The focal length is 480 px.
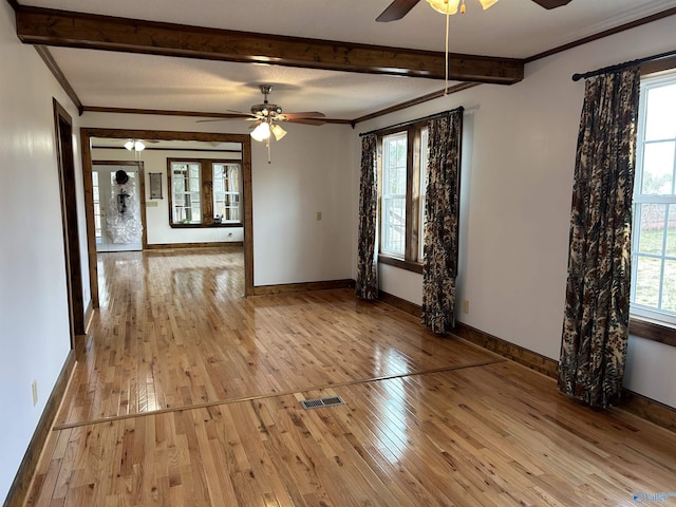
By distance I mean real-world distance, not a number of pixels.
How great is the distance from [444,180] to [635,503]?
3.17 metres

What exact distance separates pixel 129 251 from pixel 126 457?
9787 mm

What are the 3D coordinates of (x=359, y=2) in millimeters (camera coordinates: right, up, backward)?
(121, 1398, -2693)

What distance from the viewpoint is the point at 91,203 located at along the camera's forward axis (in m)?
6.20

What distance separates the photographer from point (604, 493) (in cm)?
237

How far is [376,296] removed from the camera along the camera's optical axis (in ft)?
21.6

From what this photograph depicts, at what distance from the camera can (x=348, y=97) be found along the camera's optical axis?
5367 millimetres

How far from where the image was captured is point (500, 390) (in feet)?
11.8

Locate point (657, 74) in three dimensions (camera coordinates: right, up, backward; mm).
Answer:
(1953, 1094, -2955)

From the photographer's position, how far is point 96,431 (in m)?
2.97

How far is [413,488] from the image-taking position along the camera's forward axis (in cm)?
241

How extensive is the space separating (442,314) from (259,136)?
102 inches

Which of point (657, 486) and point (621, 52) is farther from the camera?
point (621, 52)

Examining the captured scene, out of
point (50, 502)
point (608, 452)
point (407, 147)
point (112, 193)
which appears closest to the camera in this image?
point (50, 502)

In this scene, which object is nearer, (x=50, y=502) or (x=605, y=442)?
(x=50, y=502)

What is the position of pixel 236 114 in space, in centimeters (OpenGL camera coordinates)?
(-132, 180, -627)

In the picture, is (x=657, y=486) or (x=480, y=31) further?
(x=480, y=31)

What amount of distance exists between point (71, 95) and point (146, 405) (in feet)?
11.6

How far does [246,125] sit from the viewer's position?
663 cm

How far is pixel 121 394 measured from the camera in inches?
139

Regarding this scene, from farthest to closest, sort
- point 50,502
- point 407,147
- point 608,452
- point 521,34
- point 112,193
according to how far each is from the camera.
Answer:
point 112,193
point 407,147
point 521,34
point 608,452
point 50,502

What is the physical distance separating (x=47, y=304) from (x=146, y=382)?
96 centimetres

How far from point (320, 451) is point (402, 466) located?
0.48 meters
